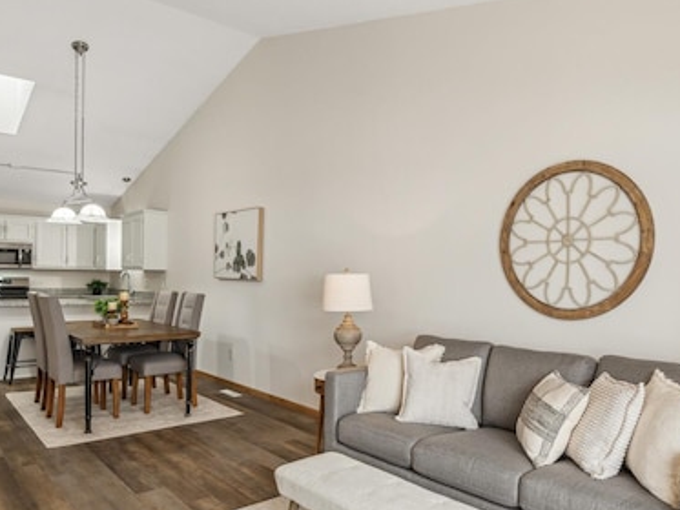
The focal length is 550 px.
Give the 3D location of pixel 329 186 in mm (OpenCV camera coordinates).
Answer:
(-84, -561, 4625)

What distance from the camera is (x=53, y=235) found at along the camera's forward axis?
8466mm

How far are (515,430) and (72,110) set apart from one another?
558cm

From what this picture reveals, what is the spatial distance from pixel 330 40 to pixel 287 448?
128 inches

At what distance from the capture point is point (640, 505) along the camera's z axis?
1.96 metres

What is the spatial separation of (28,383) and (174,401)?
191cm

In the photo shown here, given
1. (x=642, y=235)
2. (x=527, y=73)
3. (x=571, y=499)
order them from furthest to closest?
(x=527, y=73)
(x=642, y=235)
(x=571, y=499)

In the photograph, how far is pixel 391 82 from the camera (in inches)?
163

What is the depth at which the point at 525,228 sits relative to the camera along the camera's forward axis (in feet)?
10.6

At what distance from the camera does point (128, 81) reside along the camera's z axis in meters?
5.79

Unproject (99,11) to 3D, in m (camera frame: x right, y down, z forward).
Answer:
(-1.99, -2.01, 4.75)

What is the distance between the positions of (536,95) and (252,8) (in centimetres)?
232

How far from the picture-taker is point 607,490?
2065 mm

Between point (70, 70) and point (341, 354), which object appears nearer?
point (341, 354)

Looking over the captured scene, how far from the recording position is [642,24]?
281cm

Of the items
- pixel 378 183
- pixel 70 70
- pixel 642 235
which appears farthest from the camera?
pixel 70 70

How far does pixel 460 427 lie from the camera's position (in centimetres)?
291

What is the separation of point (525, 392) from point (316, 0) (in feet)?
9.88

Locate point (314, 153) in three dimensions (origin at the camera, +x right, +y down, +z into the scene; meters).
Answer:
(-0.21, -0.86, 4.78)

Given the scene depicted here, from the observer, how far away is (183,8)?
4403 mm

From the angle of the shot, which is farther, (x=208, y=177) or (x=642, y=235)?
(x=208, y=177)

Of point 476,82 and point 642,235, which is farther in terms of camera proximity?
point 476,82

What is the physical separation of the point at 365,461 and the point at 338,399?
38cm
